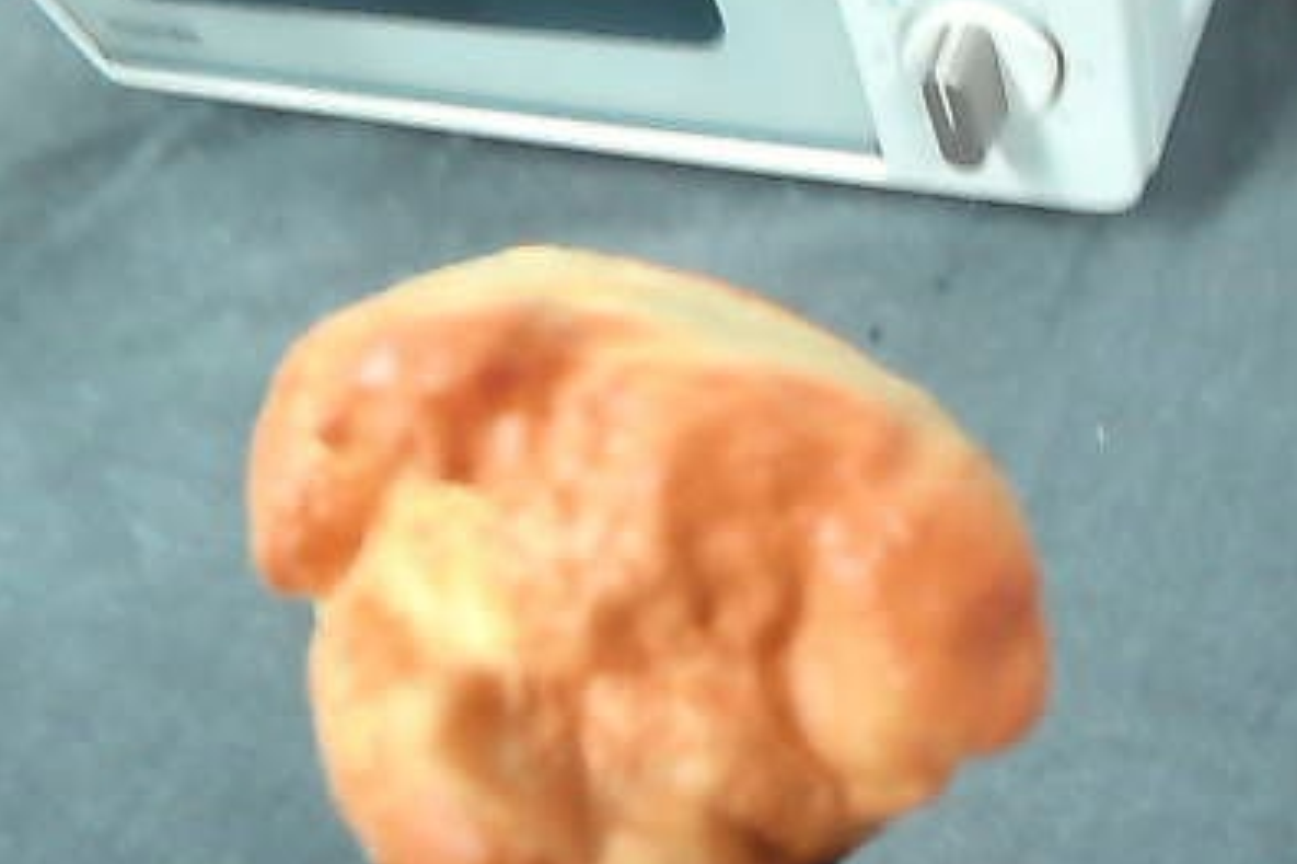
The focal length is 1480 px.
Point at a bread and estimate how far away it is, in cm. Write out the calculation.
Location: (638, 625)
Edge pixels: (319, 322), (858, 845)
Apparent size = √((858 − 319)² + (845 − 322)²) = 751 px
Actual size ≈ 4.5 cm
Distance = focal length × actual size ÷ apparent size = 1480 × 4.5 ÷ 751 = 8.9 cm
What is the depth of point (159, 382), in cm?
48.7
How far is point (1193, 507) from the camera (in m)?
0.35
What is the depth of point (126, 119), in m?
0.56
